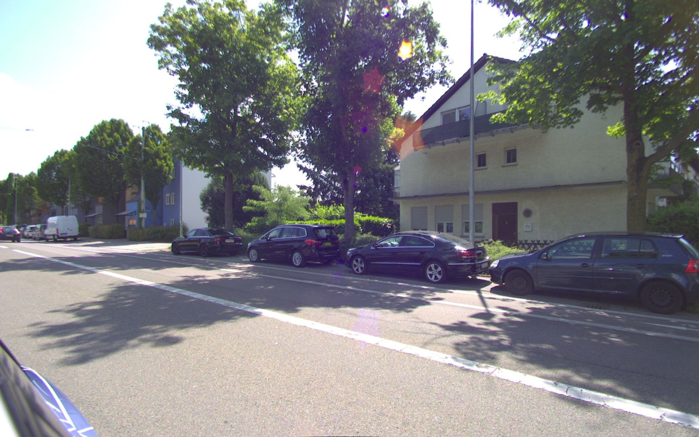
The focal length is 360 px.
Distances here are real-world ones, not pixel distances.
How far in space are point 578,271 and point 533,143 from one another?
38.3 feet

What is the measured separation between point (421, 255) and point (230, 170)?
15.0 meters

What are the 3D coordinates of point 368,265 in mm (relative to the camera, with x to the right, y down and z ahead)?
(774, 1476, 11466)

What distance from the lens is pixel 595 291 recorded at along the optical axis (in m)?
7.45

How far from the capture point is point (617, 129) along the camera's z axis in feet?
40.6

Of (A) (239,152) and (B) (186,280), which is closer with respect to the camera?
(B) (186,280)

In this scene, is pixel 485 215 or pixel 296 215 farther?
pixel 296 215

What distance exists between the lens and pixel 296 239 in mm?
13879

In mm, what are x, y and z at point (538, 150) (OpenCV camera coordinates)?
(9275, -3092, 17357)

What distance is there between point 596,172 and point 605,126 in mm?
1881

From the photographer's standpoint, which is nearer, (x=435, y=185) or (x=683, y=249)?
(x=683, y=249)

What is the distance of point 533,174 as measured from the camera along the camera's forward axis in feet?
57.4

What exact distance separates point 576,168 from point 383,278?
1110 cm

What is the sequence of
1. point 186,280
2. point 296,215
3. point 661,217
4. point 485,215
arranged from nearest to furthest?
1. point 186,280
2. point 661,217
3. point 485,215
4. point 296,215

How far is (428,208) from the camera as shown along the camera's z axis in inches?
867

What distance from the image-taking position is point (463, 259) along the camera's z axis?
31.6ft

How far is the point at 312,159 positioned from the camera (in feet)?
53.9

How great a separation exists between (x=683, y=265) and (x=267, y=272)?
1045 centimetres

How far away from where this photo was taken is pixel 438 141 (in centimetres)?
1991

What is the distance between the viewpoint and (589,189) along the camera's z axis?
1574 cm

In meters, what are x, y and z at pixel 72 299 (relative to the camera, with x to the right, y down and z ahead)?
(-5.27, 1.56, 7.05)

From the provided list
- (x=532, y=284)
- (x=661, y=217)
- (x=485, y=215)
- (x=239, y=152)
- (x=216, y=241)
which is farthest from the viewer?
(x=239, y=152)

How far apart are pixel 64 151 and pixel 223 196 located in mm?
45228
